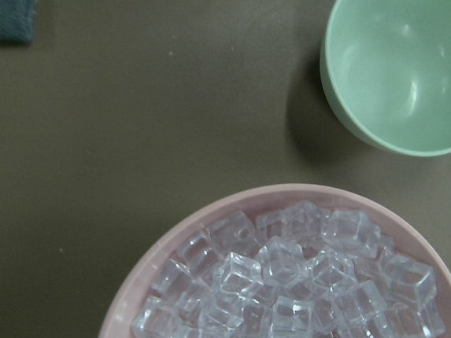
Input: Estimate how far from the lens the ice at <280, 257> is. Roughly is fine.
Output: 22 centimetres
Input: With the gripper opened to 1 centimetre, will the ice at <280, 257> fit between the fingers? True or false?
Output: false
